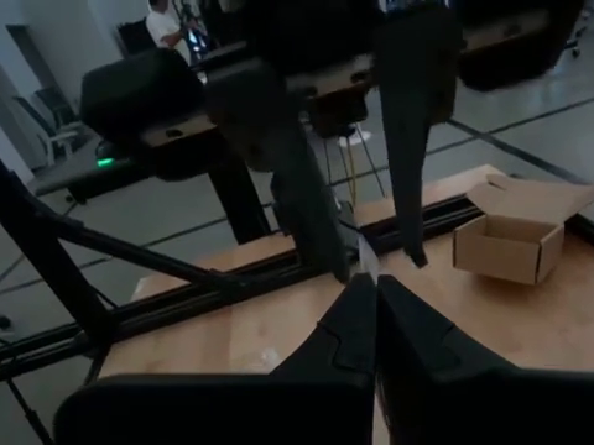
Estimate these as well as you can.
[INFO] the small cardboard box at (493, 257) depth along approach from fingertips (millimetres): 343
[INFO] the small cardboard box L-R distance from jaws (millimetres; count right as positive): +184
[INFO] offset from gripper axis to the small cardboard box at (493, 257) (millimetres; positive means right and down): [+184, +151]
